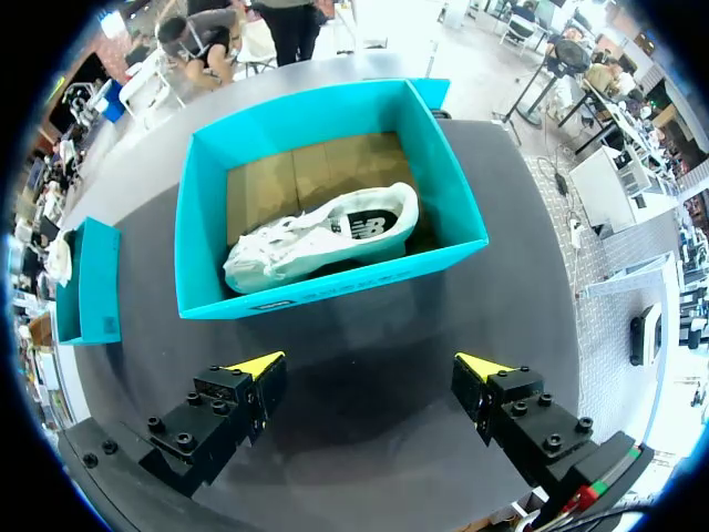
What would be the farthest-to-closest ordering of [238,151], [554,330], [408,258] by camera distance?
1. [554,330]
2. [238,151]
3. [408,258]

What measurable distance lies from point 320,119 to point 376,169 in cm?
13.8

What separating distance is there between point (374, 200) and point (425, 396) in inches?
12.24

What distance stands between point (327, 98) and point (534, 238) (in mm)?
474

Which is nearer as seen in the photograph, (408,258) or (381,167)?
(408,258)

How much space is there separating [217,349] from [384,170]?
44.0 cm

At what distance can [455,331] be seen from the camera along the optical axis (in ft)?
1.171

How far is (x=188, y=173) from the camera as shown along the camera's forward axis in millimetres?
244

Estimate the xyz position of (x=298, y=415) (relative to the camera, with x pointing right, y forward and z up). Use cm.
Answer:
(-11.9, 32.0, -23.5)

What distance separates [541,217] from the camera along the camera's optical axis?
0.408 meters

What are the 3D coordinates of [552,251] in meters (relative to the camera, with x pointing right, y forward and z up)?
(0.397, 0.395, 0.047)

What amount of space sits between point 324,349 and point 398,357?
11.6 cm

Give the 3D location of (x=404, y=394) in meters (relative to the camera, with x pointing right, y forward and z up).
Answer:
(0.055, 0.336, -0.195)

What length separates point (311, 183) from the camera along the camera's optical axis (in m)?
0.382

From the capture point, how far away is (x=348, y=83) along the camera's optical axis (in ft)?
0.907

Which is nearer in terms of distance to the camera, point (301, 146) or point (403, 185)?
point (403, 185)

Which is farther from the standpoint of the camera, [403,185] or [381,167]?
[381,167]

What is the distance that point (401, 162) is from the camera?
1.308ft

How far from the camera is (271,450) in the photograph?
30.2 centimetres

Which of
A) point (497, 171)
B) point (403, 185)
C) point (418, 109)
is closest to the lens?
point (403, 185)

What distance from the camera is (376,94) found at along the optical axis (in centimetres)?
30.8

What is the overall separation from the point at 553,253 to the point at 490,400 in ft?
1.611

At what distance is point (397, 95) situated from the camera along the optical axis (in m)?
0.314
